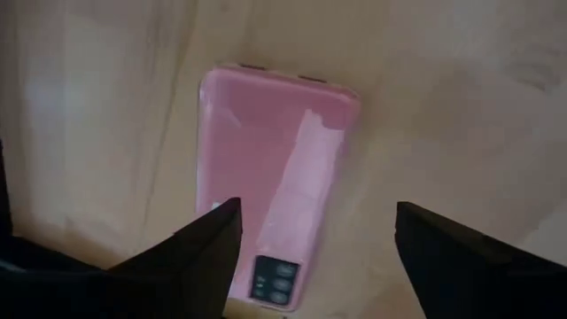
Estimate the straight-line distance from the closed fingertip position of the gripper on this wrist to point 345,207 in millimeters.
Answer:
54

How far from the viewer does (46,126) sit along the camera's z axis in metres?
0.16

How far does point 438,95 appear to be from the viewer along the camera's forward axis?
0.424 feet

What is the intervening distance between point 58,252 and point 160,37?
0.597ft

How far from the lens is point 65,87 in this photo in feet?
0.50

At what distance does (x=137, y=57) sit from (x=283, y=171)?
0.09 metres

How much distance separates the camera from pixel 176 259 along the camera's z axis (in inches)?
2.43

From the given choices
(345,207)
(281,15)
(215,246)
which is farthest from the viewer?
(345,207)

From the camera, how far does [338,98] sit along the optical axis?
130mm

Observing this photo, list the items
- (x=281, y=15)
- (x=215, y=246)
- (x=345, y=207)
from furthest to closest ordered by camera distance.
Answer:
1. (x=345, y=207)
2. (x=281, y=15)
3. (x=215, y=246)

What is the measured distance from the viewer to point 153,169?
0.17m

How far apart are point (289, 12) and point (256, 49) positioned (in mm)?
21

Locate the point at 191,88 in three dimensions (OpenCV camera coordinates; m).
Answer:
(-0.047, -0.037, 0.143)

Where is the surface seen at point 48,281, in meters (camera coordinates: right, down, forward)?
(-0.029, 0.014, 0.034)

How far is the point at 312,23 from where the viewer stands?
4.86 inches

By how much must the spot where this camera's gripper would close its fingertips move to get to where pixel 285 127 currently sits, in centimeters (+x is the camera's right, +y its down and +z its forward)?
(-1.0, -3.6, 2.7)

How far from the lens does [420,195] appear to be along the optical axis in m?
0.15

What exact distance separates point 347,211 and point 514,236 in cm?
9.1

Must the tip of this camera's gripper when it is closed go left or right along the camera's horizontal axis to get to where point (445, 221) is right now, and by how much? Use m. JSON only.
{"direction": "right", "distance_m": 0.035}

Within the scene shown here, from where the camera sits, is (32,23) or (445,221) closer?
(445,221)

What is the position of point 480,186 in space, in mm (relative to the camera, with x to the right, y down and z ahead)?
(99, 12, 145)

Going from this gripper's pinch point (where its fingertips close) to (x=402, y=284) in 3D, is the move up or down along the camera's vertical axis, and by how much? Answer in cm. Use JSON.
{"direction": "down", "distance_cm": 5.7}

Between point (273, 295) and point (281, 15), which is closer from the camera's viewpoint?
point (281, 15)

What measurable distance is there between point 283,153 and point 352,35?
62 mm

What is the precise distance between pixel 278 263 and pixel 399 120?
10.4cm

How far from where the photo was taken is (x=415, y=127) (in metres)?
0.14
